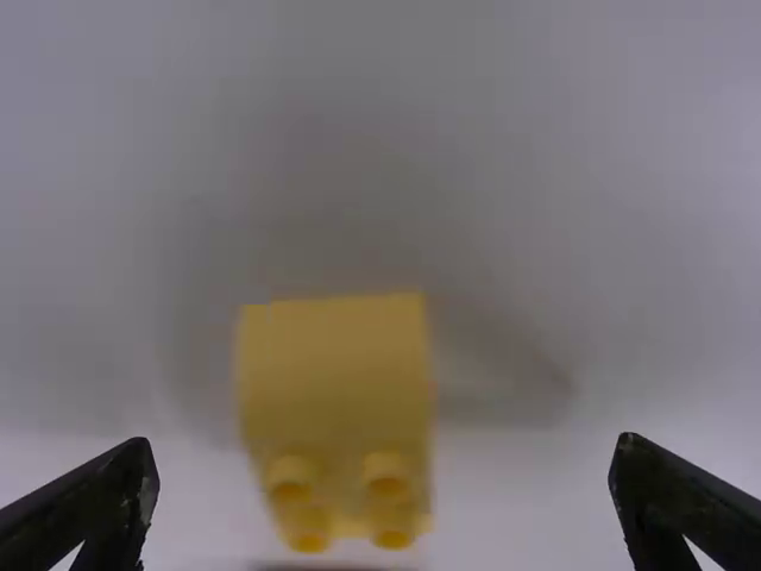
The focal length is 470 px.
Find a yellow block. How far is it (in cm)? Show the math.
Location: (337, 395)
Edge pixels: (243, 430), (430, 419)
Span in pixels = sqrt((430 - 243)^2 + (430 - 419)^2) = 187 px
Real span ≈ 3.2 cm
Distance = focal length * real span / span in pixels = 470 * 3.2 / 187 = 8.0 cm
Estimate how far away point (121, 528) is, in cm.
8.4
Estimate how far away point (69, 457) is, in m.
0.111
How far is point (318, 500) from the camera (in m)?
0.085
